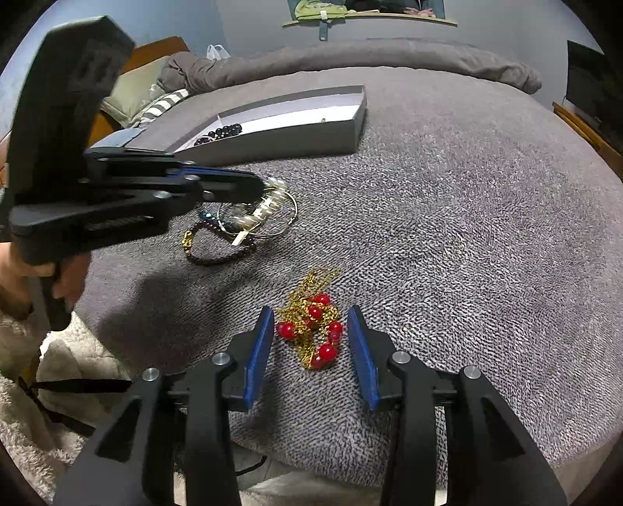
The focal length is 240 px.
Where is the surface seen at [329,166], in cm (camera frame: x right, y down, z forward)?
(1.9, -7.9, 20.4)

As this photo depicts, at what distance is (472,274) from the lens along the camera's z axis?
0.432 ft

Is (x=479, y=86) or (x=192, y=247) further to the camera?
(x=479, y=86)

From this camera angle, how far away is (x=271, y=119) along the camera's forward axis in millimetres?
362

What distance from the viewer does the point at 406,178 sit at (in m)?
0.180

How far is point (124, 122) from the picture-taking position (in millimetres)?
816

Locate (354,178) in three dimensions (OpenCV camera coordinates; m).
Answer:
(0.039, -0.064, 0.192)

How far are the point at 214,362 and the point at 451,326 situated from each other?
0.410ft

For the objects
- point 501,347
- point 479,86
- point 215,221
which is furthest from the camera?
point 479,86

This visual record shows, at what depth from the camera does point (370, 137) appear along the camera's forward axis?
0.762 ft

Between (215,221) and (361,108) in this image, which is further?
(361,108)

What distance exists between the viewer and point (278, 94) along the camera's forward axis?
506 millimetres

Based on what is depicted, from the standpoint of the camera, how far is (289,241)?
18.0 centimetres

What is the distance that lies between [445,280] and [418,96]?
15.53 inches

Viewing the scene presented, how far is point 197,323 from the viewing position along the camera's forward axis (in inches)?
6.06

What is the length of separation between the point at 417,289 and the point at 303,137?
171mm

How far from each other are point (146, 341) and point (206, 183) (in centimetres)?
13.6

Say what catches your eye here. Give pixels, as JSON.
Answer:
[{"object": "metal rings", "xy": [292, 219]}, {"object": "pearl string", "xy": [269, 206]}]
